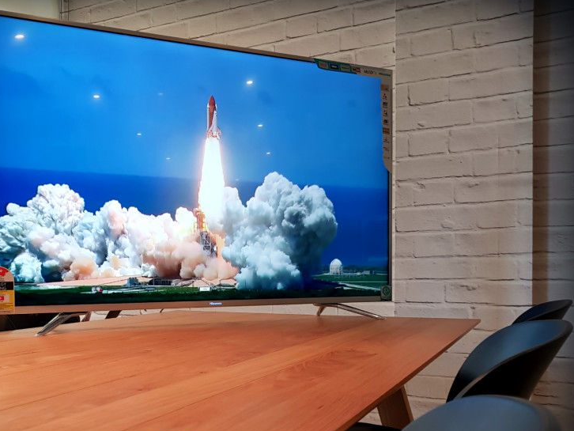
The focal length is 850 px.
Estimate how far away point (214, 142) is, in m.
1.70
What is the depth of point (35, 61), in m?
1.53
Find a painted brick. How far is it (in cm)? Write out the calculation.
Location: (489, 292)
Edges: (445, 291), (531, 293)
Span in the image = √((531 - 445)² + (293 - 291)²) = 86 px
Actual span ≈ 22.0 cm
Depth = focal length × actual span / span in the image = 850 × 22.0 / 86 = 217.4 cm
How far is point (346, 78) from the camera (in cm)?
188.5
